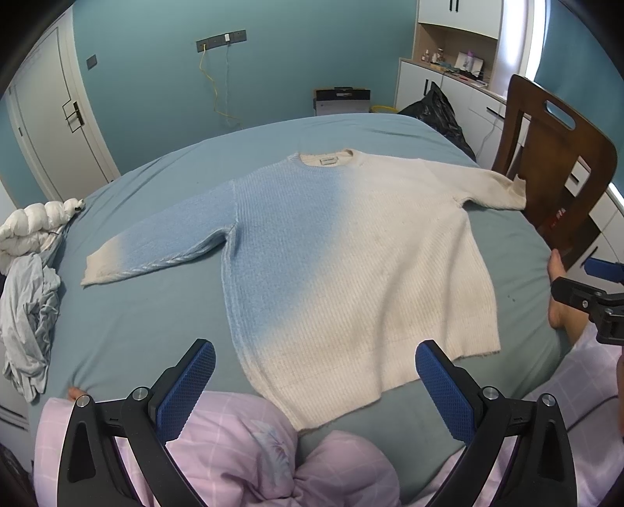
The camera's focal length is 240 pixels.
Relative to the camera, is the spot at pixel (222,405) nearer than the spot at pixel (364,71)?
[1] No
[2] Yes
2
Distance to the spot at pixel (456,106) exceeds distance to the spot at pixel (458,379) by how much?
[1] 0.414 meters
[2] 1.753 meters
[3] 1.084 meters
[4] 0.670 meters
3
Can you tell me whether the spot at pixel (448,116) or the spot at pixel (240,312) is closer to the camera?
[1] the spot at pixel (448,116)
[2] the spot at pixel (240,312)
2
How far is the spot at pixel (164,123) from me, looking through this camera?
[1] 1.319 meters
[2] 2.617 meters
1
